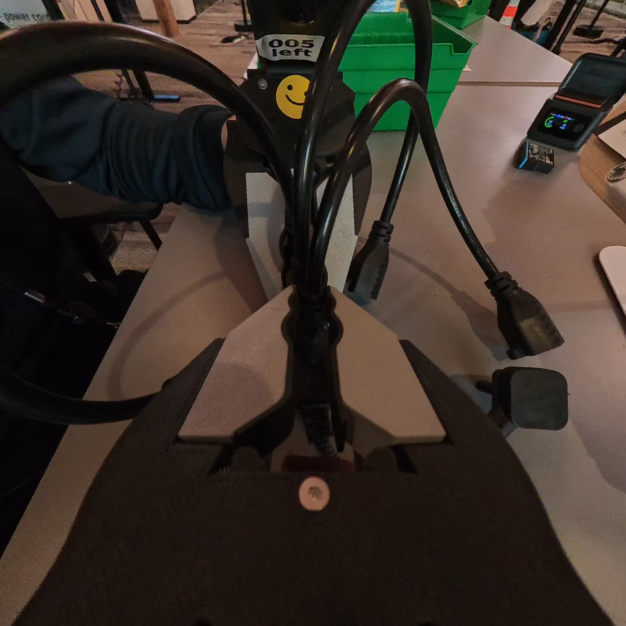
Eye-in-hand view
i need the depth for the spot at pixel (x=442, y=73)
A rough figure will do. 360mm
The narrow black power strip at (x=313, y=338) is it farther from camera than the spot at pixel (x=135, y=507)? yes
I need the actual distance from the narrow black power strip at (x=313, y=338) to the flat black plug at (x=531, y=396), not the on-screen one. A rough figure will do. 127mm
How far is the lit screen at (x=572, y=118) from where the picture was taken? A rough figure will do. 367mm
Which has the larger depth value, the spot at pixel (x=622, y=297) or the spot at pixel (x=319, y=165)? the spot at pixel (x=622, y=297)
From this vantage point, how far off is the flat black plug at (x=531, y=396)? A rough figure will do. 147mm
